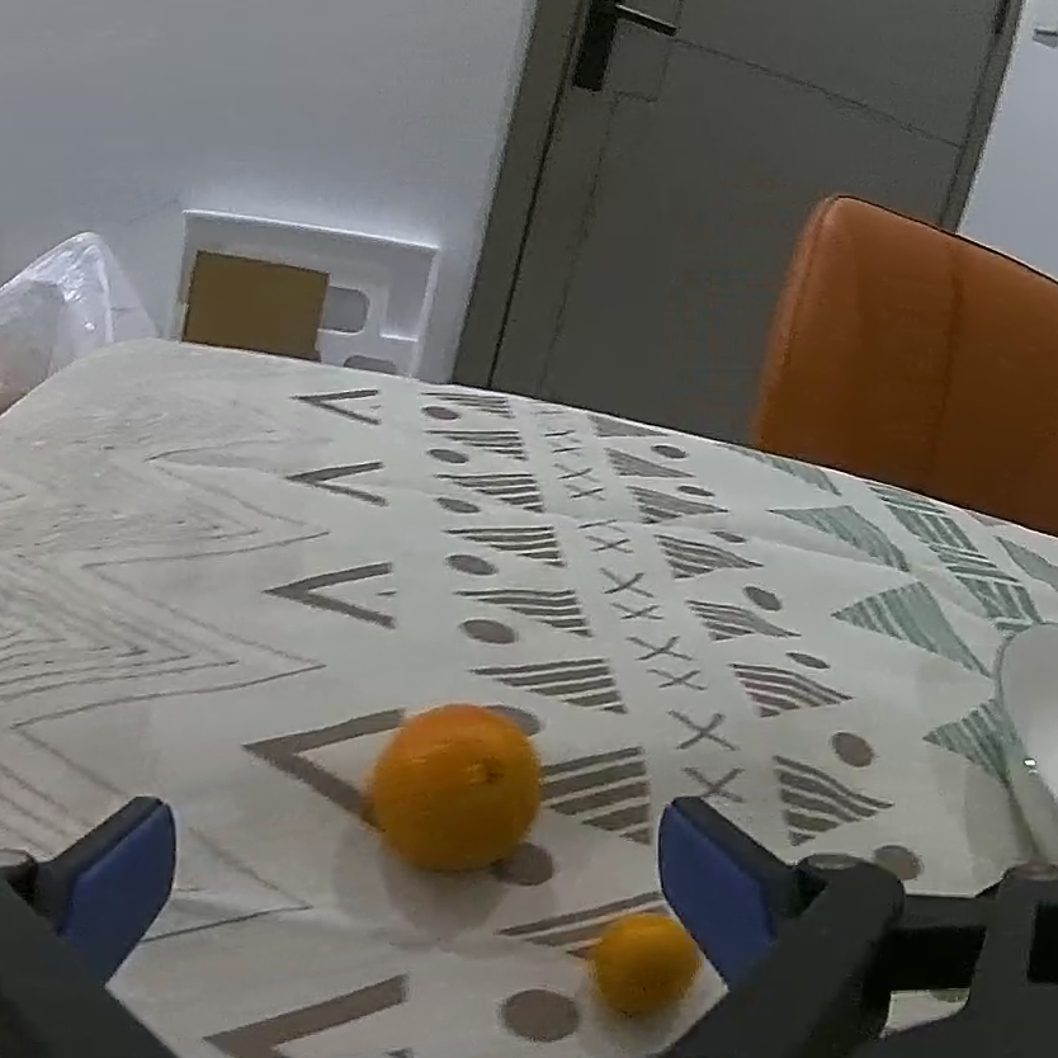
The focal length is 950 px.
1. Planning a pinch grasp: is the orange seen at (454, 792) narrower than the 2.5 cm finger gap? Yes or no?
No
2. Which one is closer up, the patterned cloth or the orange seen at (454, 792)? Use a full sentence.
Comparing the patterned cloth and the orange seen at (454, 792), the smaller distance from the camera belongs to the orange.
